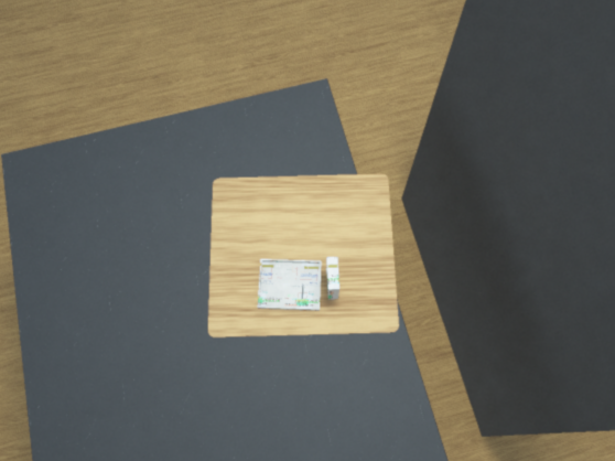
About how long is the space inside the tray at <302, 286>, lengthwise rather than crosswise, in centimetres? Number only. 12.0
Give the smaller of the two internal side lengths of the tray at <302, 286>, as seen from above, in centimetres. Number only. 9.7
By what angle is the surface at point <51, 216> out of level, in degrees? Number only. 0
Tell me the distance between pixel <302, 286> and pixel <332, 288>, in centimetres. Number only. 10.4
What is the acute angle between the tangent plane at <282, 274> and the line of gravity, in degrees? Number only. 90
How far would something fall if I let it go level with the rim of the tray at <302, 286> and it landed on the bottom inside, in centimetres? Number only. 1.2
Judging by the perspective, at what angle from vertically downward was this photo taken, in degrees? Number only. 20
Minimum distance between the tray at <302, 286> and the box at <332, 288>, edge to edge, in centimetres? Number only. 1.1
